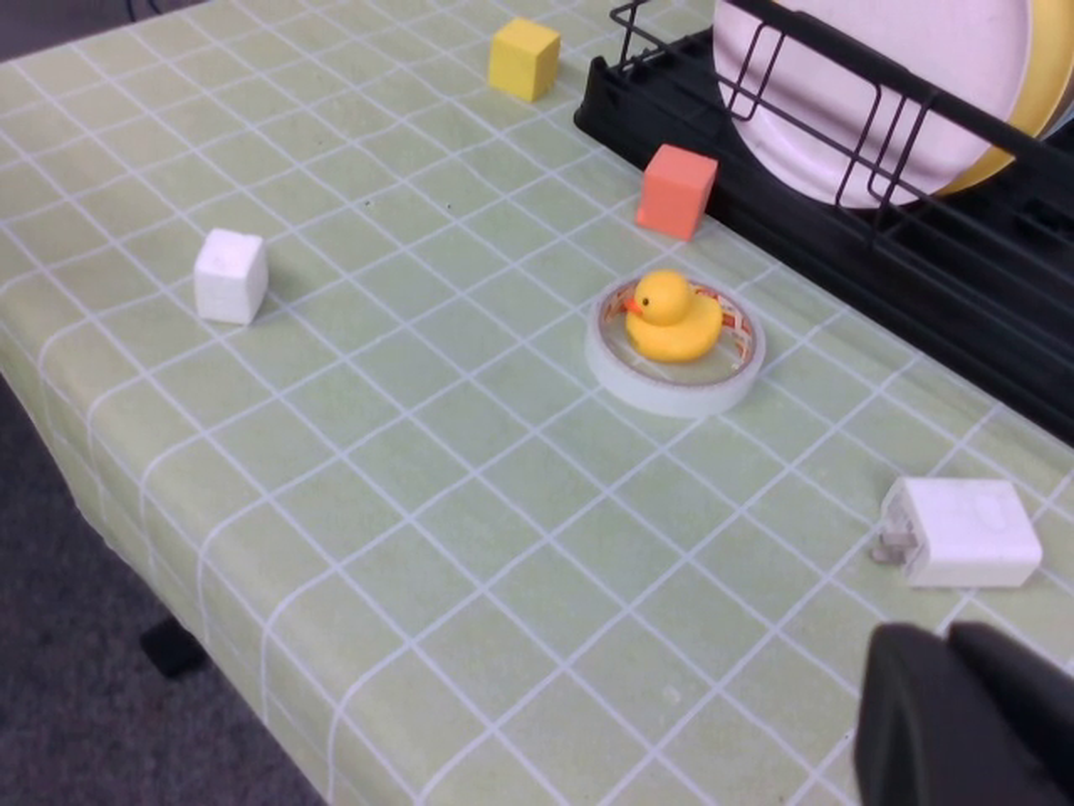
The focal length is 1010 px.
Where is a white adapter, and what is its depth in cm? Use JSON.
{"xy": [960, 529], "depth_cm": 44.3}
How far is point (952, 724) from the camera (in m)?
0.09
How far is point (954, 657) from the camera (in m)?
0.10
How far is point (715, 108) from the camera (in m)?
0.61
